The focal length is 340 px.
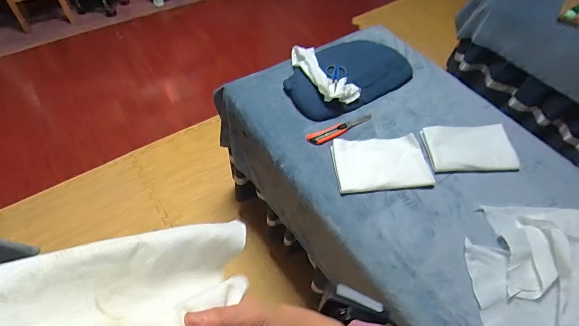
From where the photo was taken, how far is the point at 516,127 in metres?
0.89

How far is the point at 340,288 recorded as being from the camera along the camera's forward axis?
1.229 ft

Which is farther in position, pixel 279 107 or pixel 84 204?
pixel 84 204

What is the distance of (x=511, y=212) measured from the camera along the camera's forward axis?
811mm

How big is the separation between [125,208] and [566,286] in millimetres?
1474

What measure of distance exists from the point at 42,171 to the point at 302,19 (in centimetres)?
156.8

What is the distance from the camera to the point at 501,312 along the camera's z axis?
0.70 meters

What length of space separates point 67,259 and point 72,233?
51.45 inches

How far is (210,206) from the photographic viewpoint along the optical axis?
147.1cm

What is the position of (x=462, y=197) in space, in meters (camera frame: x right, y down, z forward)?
(0.428, 0.087, 0.835)

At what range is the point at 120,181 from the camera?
1490 millimetres

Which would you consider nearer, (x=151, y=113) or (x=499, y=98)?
(x=499, y=98)

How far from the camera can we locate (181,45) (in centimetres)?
210.0

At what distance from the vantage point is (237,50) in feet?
7.00

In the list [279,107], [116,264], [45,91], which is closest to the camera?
[116,264]

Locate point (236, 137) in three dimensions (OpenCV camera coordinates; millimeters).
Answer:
(-171, -82, 1088)

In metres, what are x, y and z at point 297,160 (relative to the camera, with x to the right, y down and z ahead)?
(0.021, -0.006, 0.901)

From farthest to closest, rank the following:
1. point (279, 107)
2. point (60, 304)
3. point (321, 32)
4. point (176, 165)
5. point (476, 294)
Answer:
1. point (321, 32)
2. point (176, 165)
3. point (279, 107)
4. point (476, 294)
5. point (60, 304)

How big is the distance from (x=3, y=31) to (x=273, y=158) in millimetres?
1893

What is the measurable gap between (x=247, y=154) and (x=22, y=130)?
125.5 centimetres

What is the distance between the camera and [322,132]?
932mm

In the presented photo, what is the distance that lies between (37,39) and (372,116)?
76.41 inches

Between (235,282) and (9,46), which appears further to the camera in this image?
(9,46)
